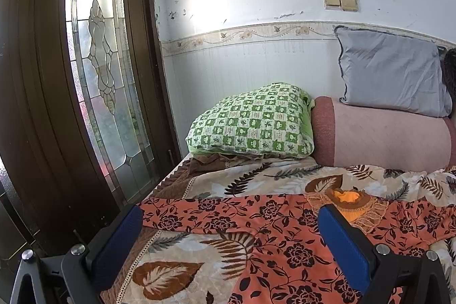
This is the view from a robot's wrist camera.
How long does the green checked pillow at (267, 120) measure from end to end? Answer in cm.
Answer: 48.2 cm.
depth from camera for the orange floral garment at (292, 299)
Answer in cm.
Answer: 29.4 cm.
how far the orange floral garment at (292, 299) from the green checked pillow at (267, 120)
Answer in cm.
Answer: 61.2 cm.
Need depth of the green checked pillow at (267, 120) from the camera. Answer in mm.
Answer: 770 mm.
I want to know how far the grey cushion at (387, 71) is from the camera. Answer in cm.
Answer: 66.2 cm.
